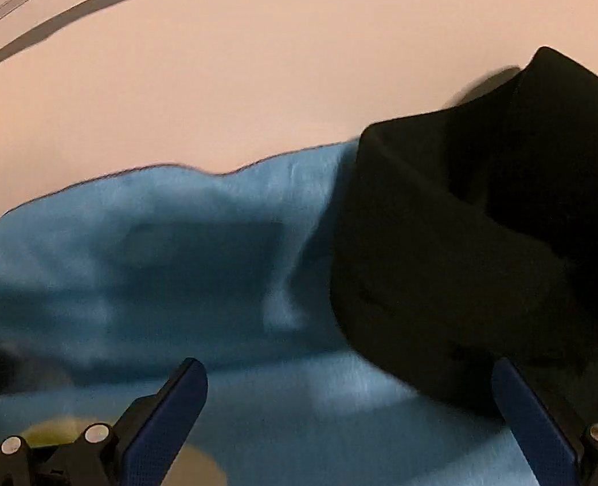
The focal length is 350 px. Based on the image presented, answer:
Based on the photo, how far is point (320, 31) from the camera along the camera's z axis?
0.421 feet

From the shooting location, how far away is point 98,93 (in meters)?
0.132

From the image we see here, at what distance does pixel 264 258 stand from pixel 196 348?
64mm

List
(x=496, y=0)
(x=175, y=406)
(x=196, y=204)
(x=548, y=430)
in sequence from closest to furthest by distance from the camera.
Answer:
(x=548, y=430), (x=175, y=406), (x=496, y=0), (x=196, y=204)

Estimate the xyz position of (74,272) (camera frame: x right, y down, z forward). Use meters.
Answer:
(-0.138, 0.015, 0.184)

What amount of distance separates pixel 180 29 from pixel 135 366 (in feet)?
0.577

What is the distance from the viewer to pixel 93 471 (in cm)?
5.5

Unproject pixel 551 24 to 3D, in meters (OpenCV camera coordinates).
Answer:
(0.123, -0.116, 0.120)

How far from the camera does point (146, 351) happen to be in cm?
18.8

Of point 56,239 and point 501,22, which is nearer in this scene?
point 501,22

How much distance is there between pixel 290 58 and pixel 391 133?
5.8cm

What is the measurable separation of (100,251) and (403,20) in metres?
0.193

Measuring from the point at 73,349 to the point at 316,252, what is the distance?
6.77 inches

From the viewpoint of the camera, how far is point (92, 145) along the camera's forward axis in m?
0.150

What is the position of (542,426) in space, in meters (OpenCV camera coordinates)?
(0.057, 0.044, 0.061)

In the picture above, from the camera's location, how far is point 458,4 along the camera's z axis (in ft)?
0.389

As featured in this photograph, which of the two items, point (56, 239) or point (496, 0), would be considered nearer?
point (496, 0)

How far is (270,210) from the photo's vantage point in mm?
182

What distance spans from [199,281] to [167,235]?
0.031m

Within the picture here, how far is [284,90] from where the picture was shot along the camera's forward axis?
14.7cm

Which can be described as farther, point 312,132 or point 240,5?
point 312,132

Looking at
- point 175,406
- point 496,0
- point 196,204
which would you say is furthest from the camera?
point 196,204

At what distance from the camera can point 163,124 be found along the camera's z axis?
150mm
